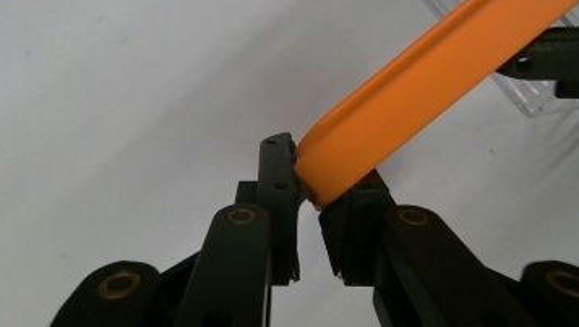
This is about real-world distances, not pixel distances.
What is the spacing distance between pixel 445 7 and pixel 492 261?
19.1 centimetres

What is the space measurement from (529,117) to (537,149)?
25 millimetres

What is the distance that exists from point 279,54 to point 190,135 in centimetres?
8.5

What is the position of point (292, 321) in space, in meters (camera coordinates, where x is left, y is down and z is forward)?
(-0.002, 0.111, 0.247)

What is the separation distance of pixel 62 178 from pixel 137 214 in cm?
5.5

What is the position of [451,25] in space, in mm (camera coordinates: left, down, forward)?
(-38, -32, 83)

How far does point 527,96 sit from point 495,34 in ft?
0.742

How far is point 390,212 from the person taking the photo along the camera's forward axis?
0.080 m

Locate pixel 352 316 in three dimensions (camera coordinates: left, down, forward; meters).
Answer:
(-0.045, 0.109, 0.251)

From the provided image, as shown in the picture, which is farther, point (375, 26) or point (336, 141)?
point (375, 26)

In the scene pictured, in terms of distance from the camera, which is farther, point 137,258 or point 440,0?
point 440,0

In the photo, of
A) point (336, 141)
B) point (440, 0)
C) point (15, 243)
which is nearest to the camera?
point (336, 141)

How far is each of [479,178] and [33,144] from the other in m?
0.315

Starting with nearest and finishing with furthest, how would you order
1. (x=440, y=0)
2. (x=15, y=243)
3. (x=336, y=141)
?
1. (x=336, y=141)
2. (x=15, y=243)
3. (x=440, y=0)

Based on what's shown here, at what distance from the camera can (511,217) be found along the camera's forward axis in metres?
0.263

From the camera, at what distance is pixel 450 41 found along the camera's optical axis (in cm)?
8.0

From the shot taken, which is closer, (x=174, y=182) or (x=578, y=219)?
(x=174, y=182)

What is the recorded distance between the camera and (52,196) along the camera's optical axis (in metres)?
0.234

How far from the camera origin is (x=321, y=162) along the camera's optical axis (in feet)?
0.297

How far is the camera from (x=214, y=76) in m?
0.245

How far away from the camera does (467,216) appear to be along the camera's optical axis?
0.260 m

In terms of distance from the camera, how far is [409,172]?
25.6 centimetres

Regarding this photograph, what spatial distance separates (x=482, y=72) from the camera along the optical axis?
8.2 centimetres
